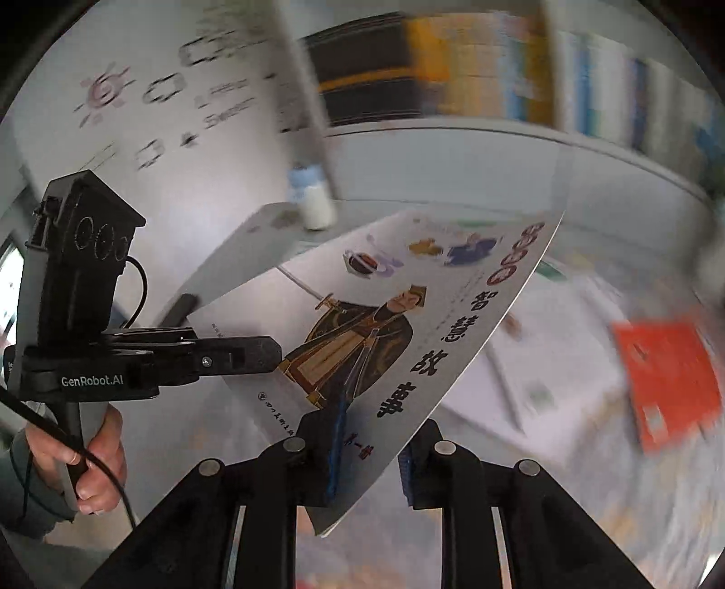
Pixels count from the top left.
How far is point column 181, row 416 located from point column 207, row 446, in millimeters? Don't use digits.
seventy-six millimetres
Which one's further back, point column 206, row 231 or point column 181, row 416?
point column 206, row 231
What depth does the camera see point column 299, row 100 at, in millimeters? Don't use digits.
one thousand three hundred sixty-three millimetres
